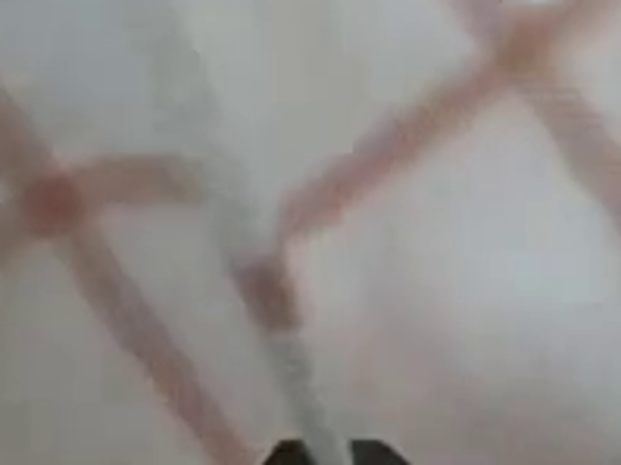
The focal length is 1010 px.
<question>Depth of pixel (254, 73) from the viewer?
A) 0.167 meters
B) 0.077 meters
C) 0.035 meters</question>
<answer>A)</answer>
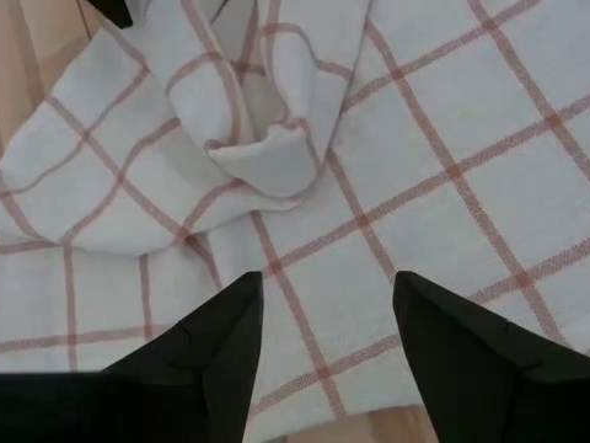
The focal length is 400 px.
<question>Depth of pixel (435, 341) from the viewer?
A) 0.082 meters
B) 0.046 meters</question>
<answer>A)</answer>
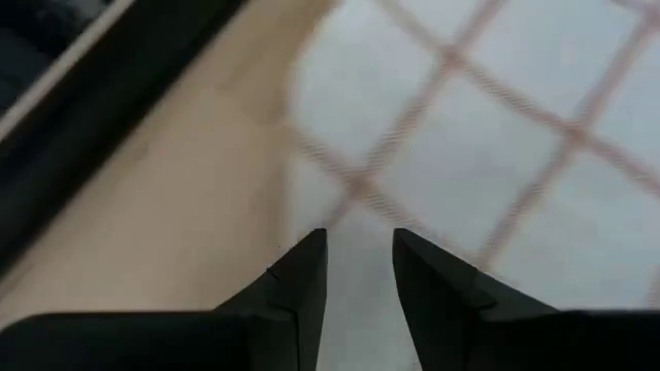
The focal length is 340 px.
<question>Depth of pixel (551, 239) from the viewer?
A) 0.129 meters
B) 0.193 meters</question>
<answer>A)</answer>
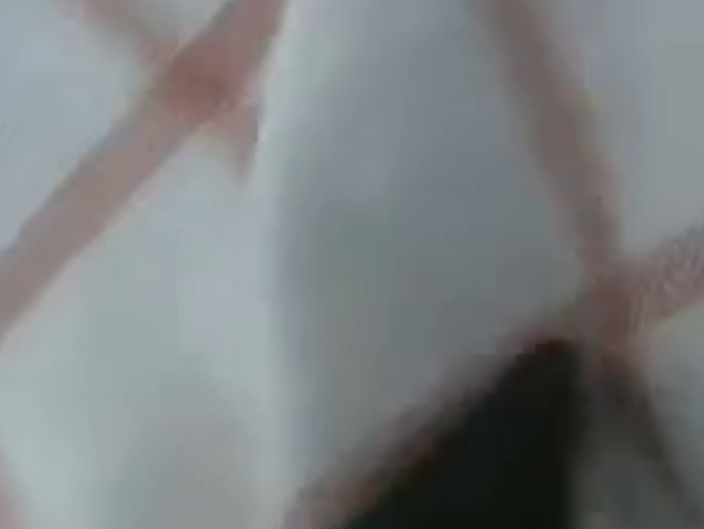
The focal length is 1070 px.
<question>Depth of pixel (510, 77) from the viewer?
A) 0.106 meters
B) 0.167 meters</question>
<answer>A)</answer>
